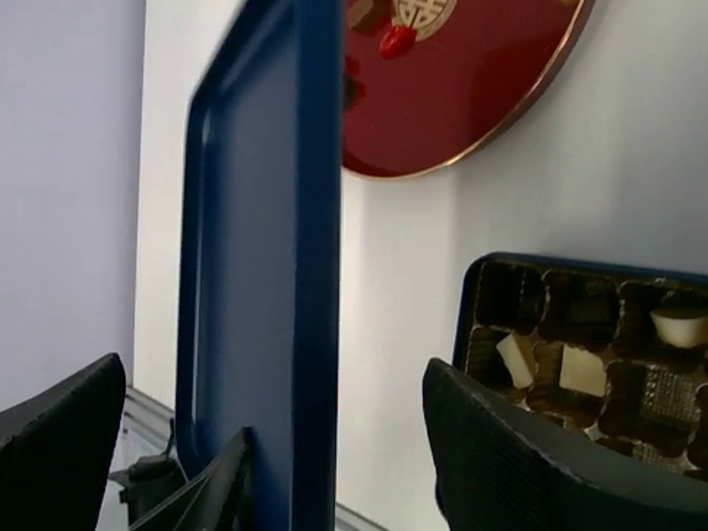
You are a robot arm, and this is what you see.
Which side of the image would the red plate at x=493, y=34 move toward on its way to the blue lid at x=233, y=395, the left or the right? left
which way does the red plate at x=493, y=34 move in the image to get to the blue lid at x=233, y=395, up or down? down
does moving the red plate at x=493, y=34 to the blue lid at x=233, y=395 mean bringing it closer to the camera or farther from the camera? closer
